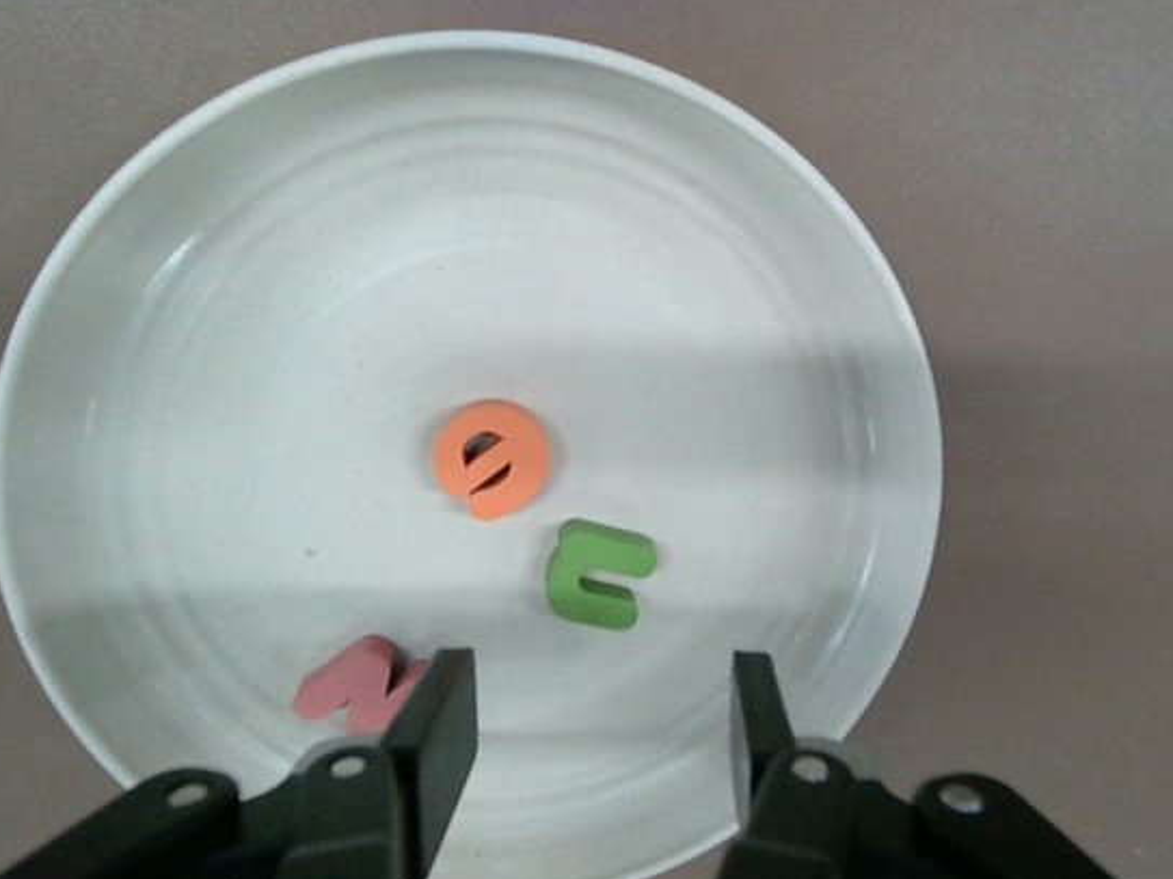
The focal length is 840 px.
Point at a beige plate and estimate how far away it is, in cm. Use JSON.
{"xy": [225, 305], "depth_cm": 17.8}
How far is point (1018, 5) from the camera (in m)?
0.197
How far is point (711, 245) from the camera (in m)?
0.188
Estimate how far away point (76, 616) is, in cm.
17.7
